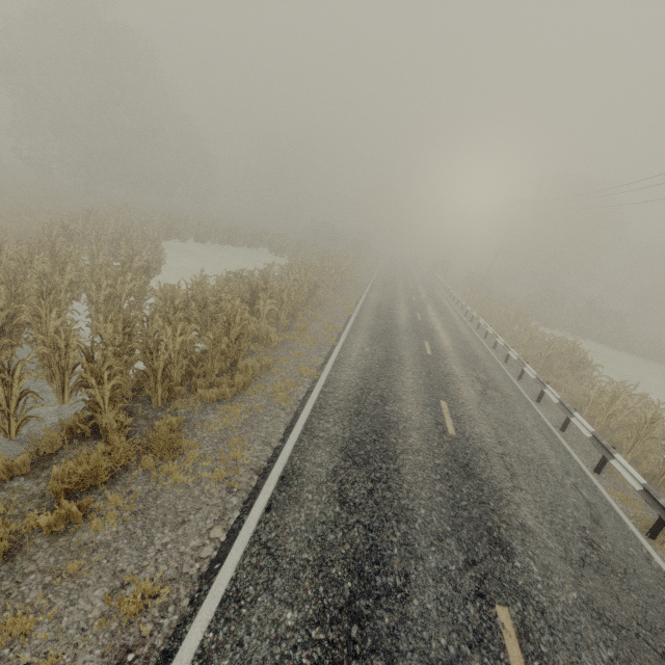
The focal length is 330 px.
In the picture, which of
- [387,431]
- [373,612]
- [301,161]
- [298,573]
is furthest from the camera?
[301,161]

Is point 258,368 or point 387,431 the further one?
point 258,368

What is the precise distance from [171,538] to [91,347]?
3485 millimetres

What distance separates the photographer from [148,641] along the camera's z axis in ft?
11.5

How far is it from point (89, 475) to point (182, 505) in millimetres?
1403

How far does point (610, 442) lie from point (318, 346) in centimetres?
1021

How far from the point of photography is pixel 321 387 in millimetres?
9289

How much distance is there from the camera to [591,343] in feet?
99.0

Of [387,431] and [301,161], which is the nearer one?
[387,431]

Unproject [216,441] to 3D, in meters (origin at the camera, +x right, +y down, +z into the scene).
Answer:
(-2.29, 2.14, 6.56)

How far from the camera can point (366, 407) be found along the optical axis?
8672mm

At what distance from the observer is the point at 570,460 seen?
879 cm

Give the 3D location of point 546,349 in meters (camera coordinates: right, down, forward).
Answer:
(10.29, 0.83, 16.02)

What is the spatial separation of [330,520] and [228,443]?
8.42 ft

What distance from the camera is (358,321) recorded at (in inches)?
643

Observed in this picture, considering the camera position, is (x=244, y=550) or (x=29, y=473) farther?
(x=29, y=473)

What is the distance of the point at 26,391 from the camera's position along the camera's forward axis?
546 cm

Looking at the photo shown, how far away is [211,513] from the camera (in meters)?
5.08

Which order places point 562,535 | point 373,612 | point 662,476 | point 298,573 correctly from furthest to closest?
1. point 662,476
2. point 562,535
3. point 298,573
4. point 373,612
